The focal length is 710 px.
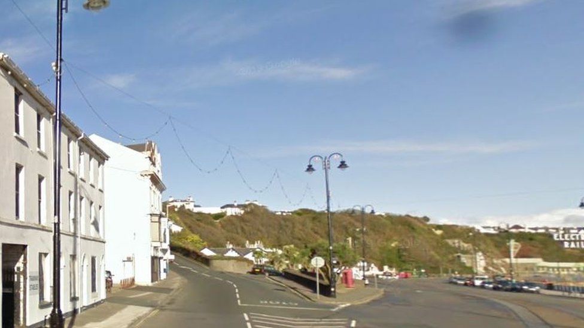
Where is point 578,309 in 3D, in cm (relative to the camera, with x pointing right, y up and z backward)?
(1498, -761, -3709)

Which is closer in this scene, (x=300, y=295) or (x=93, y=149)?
(x=93, y=149)

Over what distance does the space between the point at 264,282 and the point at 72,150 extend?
3314 centimetres

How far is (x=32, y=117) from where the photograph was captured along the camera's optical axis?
2308cm

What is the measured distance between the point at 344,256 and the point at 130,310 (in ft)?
107

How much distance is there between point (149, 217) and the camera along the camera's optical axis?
56.0m

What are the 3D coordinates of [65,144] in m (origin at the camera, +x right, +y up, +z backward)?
(-9.09, 0.77, -28.47)

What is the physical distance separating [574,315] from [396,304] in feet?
33.6

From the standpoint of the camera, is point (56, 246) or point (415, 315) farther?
point (415, 315)

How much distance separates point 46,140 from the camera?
82.1ft

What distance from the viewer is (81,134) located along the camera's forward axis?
30312 millimetres

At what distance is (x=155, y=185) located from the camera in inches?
2400

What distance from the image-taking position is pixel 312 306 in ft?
118

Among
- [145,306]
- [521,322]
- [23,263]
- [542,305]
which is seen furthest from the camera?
[542,305]

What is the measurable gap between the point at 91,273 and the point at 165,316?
19.9 feet

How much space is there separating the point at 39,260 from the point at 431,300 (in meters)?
27.0

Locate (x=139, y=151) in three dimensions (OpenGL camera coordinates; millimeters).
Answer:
(-12854, 1056, -59625)

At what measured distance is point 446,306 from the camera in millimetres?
38000

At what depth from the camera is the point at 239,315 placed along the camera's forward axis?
28859 millimetres

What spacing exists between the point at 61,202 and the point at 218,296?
15.5m

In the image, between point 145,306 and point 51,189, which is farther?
point 145,306

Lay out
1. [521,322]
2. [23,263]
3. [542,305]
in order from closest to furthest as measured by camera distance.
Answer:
1. [23,263]
2. [521,322]
3. [542,305]

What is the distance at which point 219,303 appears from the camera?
36000 mm
